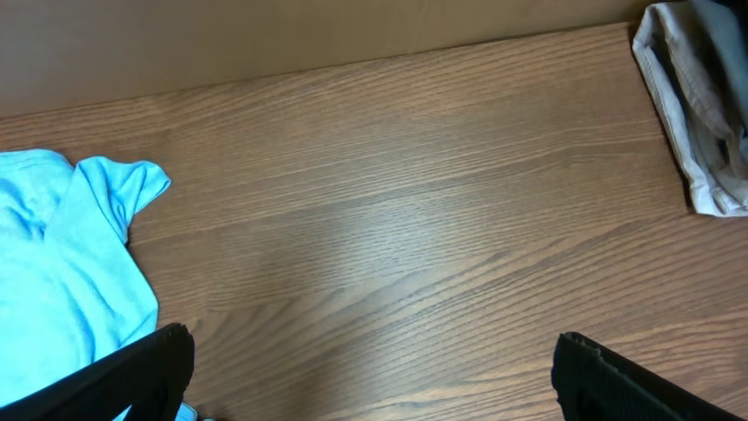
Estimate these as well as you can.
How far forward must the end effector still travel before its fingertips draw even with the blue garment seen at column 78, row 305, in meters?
0.212 meters
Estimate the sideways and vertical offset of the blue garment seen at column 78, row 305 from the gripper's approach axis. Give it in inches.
left by 11.2 inches, then down by 6.6 inches
